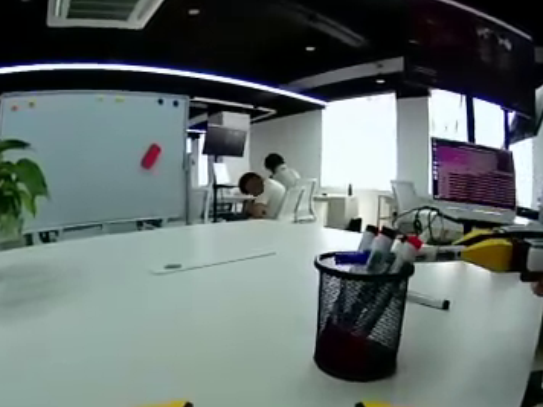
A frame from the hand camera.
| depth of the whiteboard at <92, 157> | 48.4in |
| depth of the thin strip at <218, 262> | 25.9in |
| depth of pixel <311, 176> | 240.1in |
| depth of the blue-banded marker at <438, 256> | 10.6in |
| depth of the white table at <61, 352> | 10.3in |
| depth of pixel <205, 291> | 18.7in |
